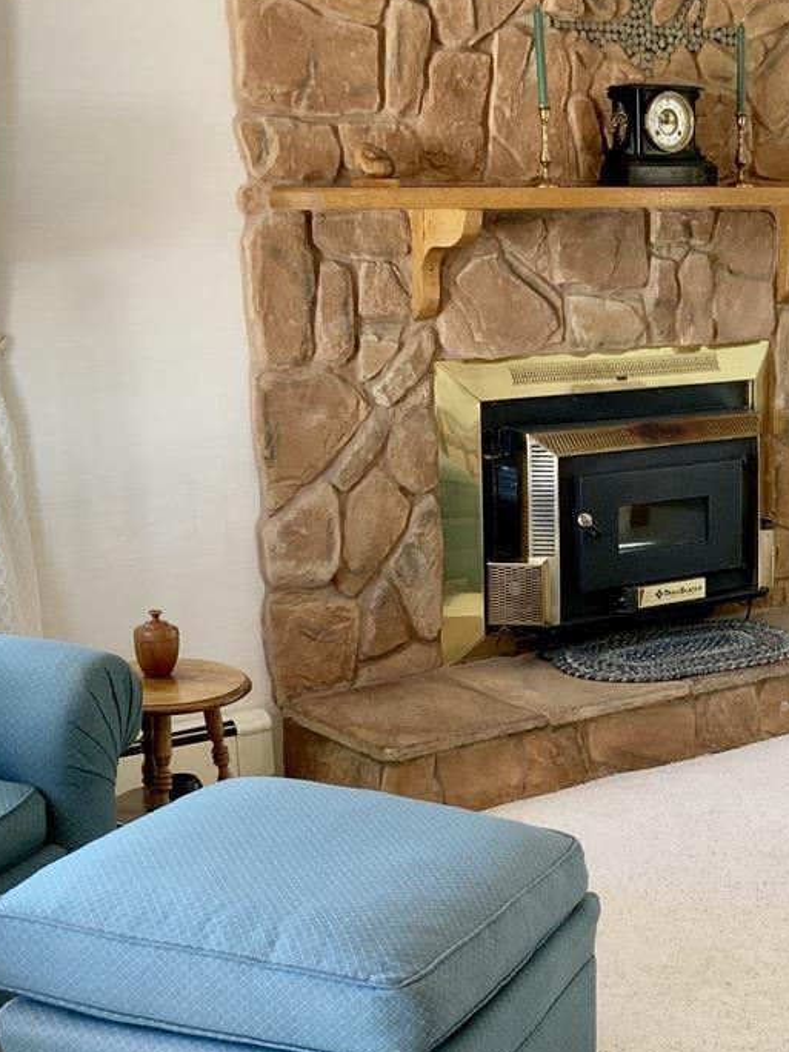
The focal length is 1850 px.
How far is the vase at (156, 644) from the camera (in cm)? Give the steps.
Edge pixels: (155, 608), (155, 680)
True size ≈ 14.6 cm
Size in pixels = 680 − 608 = 72 px
Distance from the camera = focal length × true size ÷ size in pixels = 1850 × 14.6 ÷ 72 = 375.1 cm
